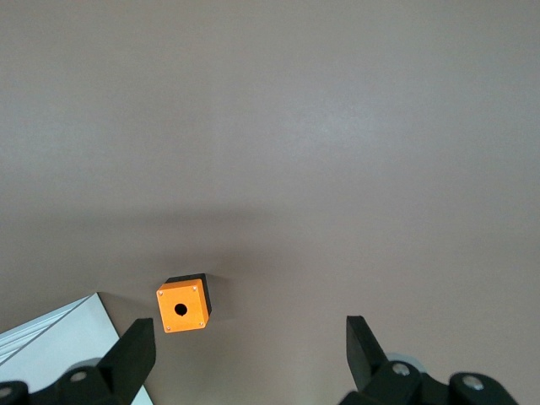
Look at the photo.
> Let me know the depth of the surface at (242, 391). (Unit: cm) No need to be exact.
The surface at (242, 391) sits about 64 centimeters away.
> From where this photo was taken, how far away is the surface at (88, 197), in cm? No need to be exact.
About 59 centimeters from the camera.
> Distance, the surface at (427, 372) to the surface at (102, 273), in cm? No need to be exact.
Best guess: 65 centimeters.
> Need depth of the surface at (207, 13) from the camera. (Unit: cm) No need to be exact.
55 centimeters.
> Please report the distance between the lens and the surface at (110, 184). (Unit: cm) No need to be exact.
About 59 centimeters.
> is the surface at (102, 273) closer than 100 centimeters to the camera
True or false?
true
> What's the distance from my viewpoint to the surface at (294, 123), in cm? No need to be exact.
Maybe 57 centimeters.
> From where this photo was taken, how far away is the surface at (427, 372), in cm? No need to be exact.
About 63 centimeters.
